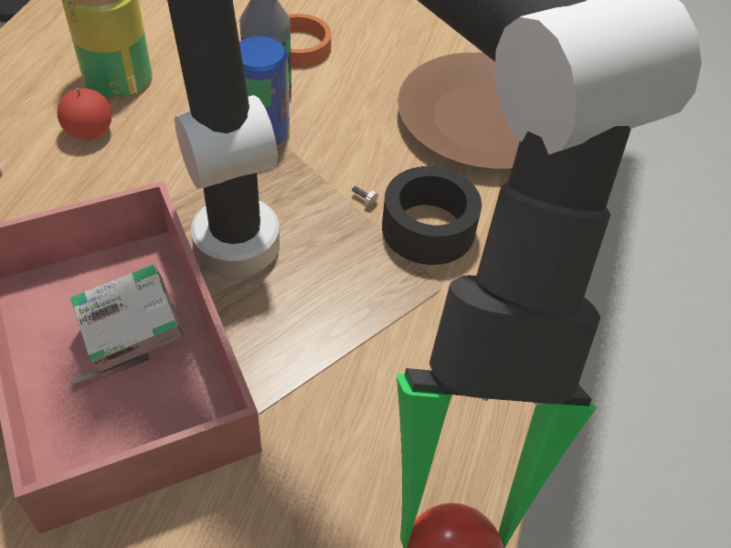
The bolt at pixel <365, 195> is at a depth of 95 cm.
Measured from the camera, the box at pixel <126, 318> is 78 cm away.
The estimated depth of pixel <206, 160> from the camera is 75 cm.
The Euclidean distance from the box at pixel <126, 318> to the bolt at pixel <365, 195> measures 32 cm.
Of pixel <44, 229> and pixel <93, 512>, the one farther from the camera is pixel <44, 229>.
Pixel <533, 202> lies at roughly 43 cm from the camera.
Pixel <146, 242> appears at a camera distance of 90 cm.
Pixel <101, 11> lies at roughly 95 cm from the camera.
